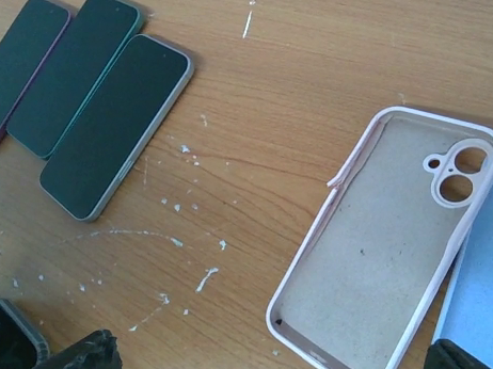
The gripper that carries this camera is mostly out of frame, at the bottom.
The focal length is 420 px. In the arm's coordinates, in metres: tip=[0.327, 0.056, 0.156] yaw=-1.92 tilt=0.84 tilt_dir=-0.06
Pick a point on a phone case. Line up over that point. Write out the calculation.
Phone case: at (351, 299)
Spot straight below the gripper: (353, 346)
Error right in the image ≈ 0.000 m
Error up in the image ≈ 0.024 m
Image right, in the arm's axes = (cos(yaw), sin(yaw)) = (cos(-1.92), sin(-1.92)) = (-0.342, -0.940)
Image up, in the arm's axes = (-sin(yaw), cos(yaw)) = (0.940, -0.342)
Move = error right * image right + error up * image up = 0.000 * (-0.342, -0.940) + 0.024 * (0.940, -0.342) = (0.023, -0.008) m
Goal = tip + move = (0.327, 0.056) + (0.023, -0.008) = (0.350, 0.048) m
Length of the move = sqrt(0.023^2 + (-0.008)^2) = 0.024 m
Lined up before the move (within 0.02 m)? 0.024 >= 0.02, so no
